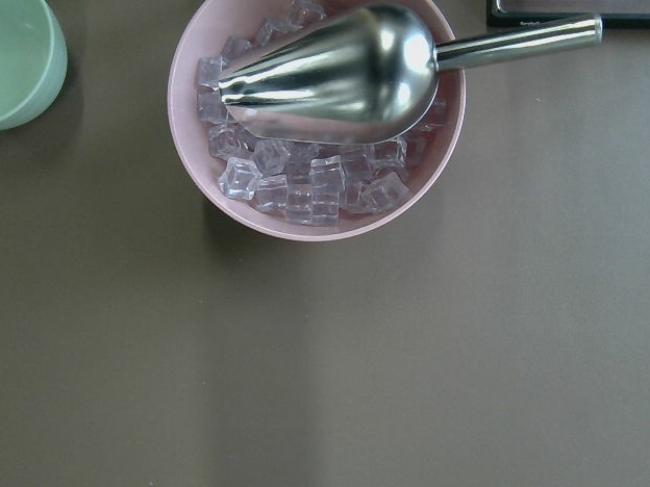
In the actual world, point <491, 463> is how far from point <269, 105>? -> 32.5 centimetres
In the actual world, point <148, 327> is how far from point <496, 184>? -> 31.8 centimetres
In the actual world, point <452, 276> is how far from point <296, 280>? -> 13.0 centimetres
Which of point <496, 184> and point <269, 105> is at the greater distance from the camera? -> point <496, 184>
